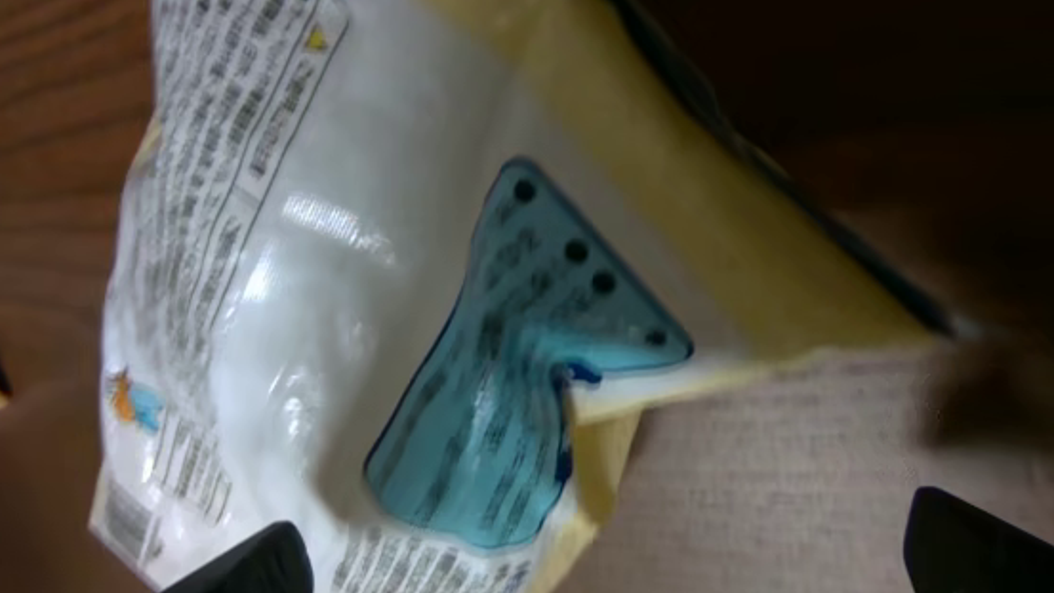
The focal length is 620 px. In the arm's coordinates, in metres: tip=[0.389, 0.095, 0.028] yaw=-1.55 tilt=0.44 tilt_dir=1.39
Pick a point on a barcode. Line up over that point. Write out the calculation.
Barcode: at (124, 517)
Spot straight below the gripper: (665, 447)
Gap right in the image ≈ -0.130 m
Gap up in the image ≈ -0.032 m
Image right, in the arm's axes = (cos(yaw), sin(yaw)) = (cos(-1.55), sin(-1.55)) = (0.021, -1.000)
Image up, in the arm's axes = (-sin(yaw), cos(yaw)) = (1.000, 0.021)
Move = gap right × image right + gap up × image up = -0.130 × (0.021, -1.000) + (-0.032) × (1.000, 0.021) = (-0.035, 0.129) m
Target = tip + move = (0.389, 0.095) + (-0.035, 0.129) = (0.354, 0.224) m
Distance to move = √((-0.035)² + 0.129²) = 0.134 m
Lined up before the move (within 0.02 m)? 0.134 ≥ 0.02, so no
